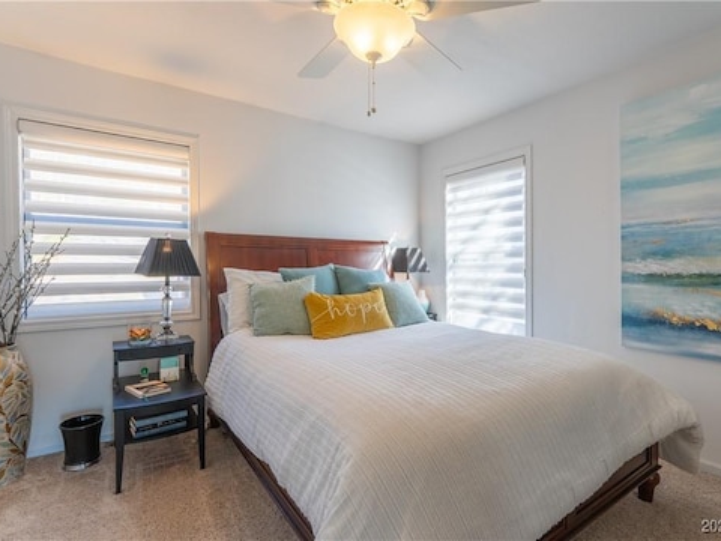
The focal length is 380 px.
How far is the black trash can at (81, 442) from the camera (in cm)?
231.1
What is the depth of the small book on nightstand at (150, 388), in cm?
230.5
